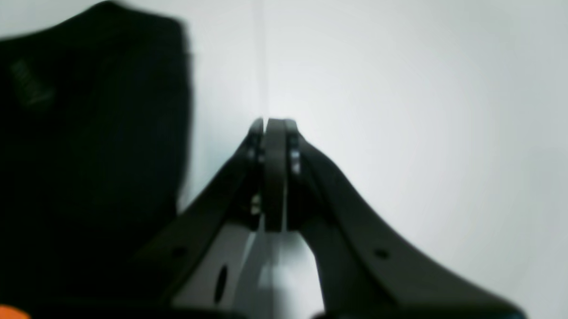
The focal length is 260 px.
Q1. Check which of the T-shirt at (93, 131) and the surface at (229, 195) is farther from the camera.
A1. The T-shirt at (93, 131), by depth.

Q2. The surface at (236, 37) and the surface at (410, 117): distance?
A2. Somewhere around 0.157 m.

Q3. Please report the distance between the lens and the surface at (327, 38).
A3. I'd say 0.219 m.

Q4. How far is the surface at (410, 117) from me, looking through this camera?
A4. Its depth is about 0.211 m.

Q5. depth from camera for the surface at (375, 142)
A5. The surface at (375, 142) sits about 0.206 m away.

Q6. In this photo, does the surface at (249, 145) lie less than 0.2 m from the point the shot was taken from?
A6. yep

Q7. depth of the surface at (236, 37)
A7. I'd estimate 0.216 m.

